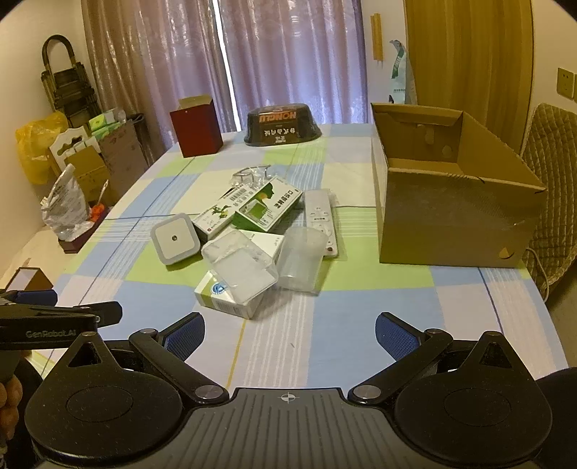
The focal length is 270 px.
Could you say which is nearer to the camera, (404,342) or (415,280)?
(404,342)

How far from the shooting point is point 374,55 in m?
0.889

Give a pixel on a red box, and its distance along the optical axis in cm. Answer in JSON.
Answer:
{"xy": [197, 126], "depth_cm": 62.6}

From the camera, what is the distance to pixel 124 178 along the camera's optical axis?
1189 mm

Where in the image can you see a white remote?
[321, 222]

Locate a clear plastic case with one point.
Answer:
(240, 269)

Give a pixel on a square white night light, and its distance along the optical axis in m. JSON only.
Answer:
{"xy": [176, 242], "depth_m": 0.359}

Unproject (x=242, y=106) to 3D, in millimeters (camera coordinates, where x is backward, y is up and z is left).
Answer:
(-1490, 888, 283)

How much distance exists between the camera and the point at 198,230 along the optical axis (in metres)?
0.388

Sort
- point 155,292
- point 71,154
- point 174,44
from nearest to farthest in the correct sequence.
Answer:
1. point 155,292
2. point 71,154
3. point 174,44

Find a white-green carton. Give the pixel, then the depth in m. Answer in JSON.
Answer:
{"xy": [225, 298], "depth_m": 0.286}

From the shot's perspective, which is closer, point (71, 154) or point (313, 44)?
point (71, 154)

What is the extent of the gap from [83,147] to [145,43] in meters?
0.840

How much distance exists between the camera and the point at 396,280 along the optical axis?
0.997 feet

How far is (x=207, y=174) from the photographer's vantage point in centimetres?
59.3

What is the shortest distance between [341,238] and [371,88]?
3.938 feet

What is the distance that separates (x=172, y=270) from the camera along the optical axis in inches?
14.37

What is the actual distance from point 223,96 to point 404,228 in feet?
5.139

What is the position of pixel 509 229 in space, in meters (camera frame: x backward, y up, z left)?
(-0.241, 0.025, -0.264)

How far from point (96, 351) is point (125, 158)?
4.848 ft

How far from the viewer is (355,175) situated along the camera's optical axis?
1.650 feet

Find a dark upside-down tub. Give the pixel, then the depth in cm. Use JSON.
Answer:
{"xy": [283, 125], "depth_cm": 63.7}

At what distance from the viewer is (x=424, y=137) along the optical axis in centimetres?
48.5
